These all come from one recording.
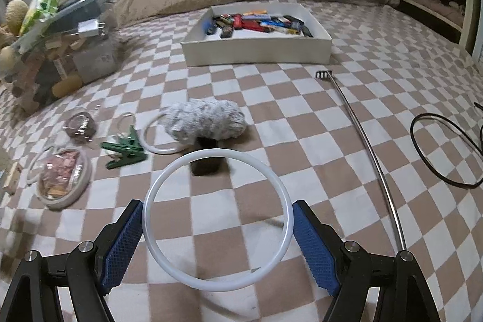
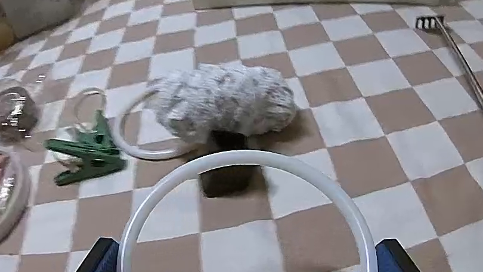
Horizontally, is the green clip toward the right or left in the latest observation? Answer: left
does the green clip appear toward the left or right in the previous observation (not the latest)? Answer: left
